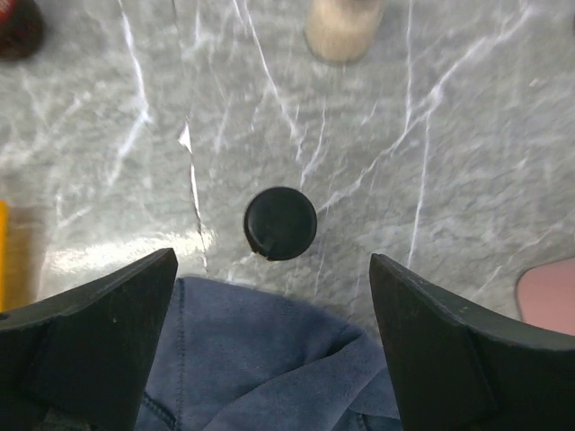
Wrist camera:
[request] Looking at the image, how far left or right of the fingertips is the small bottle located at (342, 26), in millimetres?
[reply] right 48 millimeters
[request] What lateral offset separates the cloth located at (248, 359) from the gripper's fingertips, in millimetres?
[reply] left 24 millimeters
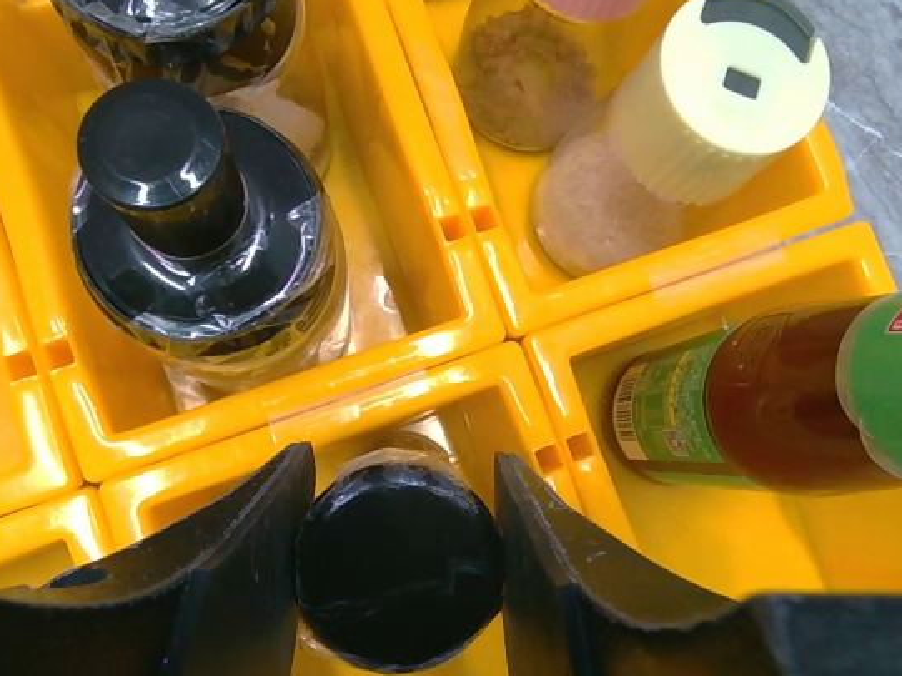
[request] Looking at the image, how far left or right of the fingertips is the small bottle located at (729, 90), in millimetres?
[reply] right 80 millimeters
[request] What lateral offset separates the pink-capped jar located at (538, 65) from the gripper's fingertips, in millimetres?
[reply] right 40 millimeters
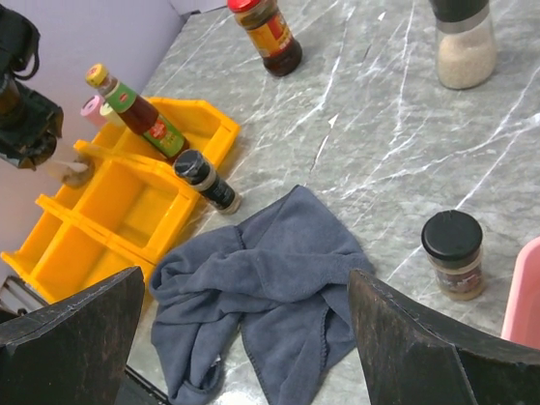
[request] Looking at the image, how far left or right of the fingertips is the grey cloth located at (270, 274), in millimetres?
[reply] right 19 millimeters
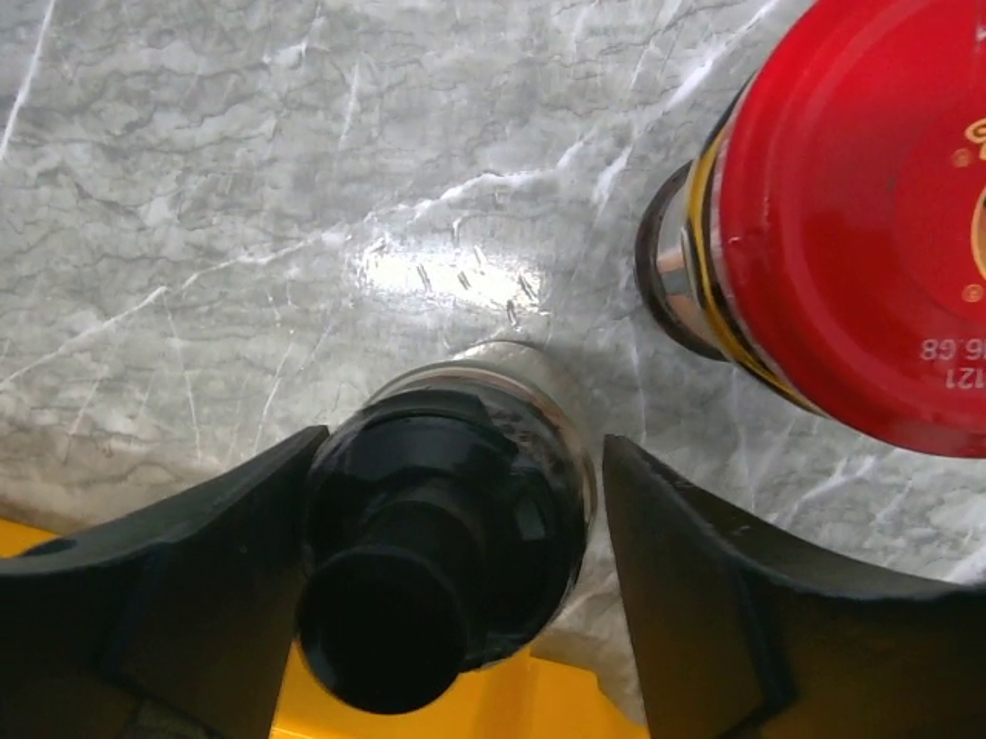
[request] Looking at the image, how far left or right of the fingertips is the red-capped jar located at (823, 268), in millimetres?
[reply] right 47 millimeters
